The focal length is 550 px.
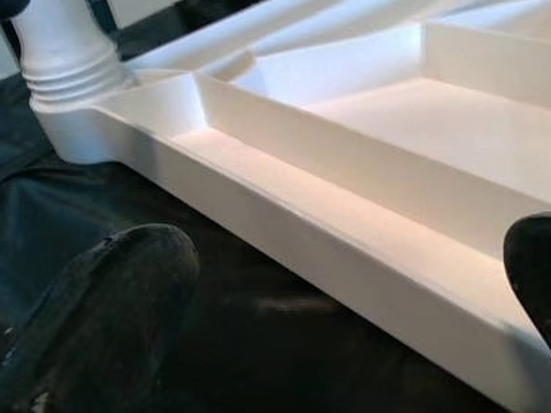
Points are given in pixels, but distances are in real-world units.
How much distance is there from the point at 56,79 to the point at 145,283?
0.209m

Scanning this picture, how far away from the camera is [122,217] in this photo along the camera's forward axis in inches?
9.38

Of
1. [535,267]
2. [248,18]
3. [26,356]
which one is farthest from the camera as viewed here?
[248,18]

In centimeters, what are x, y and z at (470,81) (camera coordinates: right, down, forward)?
(9.1, -5.8, 24.8)

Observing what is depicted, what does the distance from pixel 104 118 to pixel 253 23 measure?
0.101 m

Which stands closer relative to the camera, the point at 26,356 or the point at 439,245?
the point at 26,356

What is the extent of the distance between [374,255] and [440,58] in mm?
159

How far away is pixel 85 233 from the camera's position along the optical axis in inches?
9.21

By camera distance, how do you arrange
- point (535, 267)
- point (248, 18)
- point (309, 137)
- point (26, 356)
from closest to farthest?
1. point (26, 356)
2. point (535, 267)
3. point (309, 137)
4. point (248, 18)

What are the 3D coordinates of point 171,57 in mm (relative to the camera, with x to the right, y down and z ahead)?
(-53, -76, 279)

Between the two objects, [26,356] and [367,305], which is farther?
[367,305]

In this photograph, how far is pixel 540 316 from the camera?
88mm

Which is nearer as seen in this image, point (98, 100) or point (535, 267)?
point (535, 267)

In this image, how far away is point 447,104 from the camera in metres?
0.240

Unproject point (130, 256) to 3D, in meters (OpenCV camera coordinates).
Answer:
(-0.021, 0.007, 0.082)

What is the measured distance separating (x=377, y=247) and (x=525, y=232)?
0.275ft

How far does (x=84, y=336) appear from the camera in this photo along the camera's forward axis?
68 mm

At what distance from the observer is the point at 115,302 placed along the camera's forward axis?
2.93 inches

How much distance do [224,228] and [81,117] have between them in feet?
0.322

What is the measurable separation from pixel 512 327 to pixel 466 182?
5.4 cm

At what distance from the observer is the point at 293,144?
0.723 feet

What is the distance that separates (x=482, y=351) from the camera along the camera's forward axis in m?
0.123

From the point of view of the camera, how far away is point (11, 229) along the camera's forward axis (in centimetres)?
24.9
